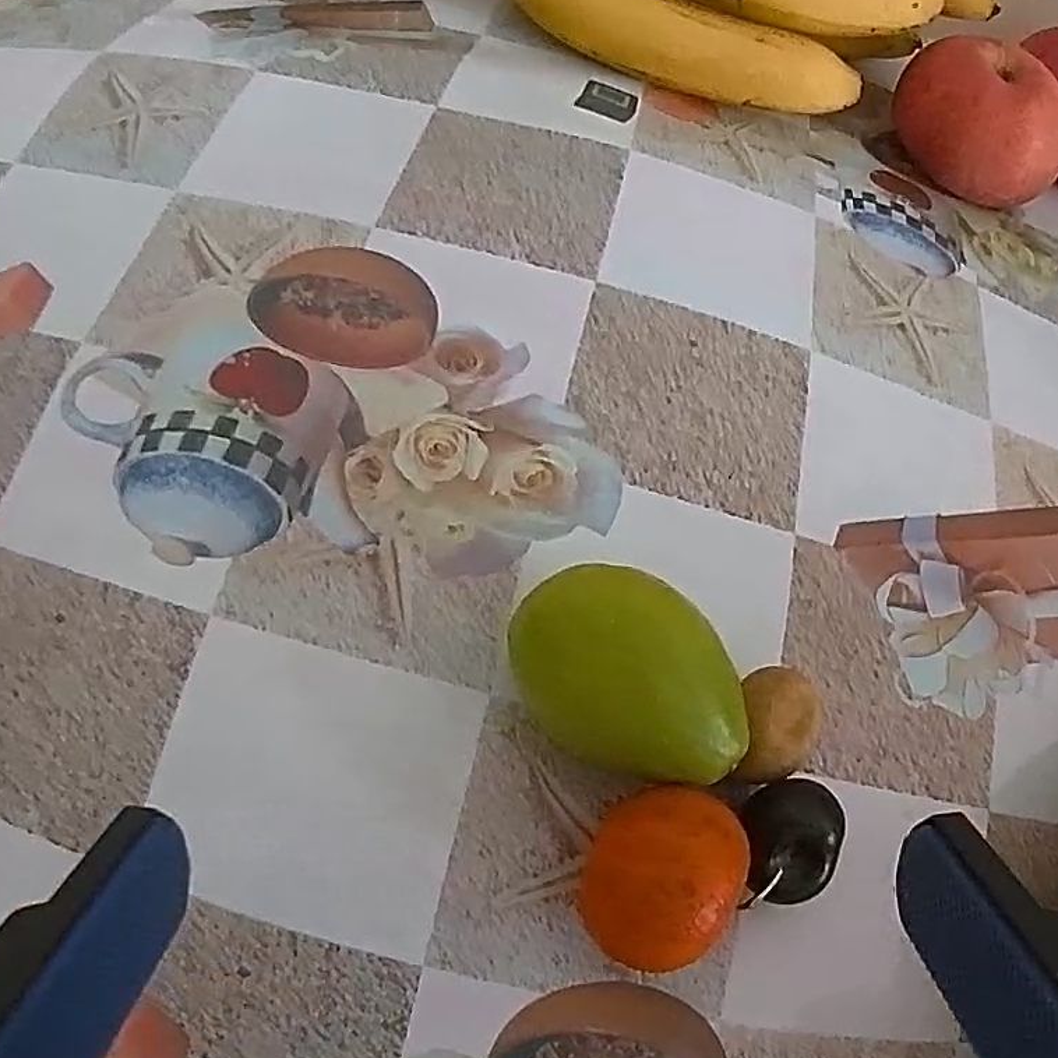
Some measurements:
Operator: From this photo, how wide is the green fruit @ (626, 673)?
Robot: Approx. 1.5 in
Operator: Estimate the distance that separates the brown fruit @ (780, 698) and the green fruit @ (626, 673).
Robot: Approx. 1.5 in
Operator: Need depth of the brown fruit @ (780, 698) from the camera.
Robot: Approx. 6.9 in
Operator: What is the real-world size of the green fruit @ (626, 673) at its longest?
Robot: Approx. 2.1 in
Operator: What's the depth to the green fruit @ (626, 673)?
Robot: Approx. 6.4 in
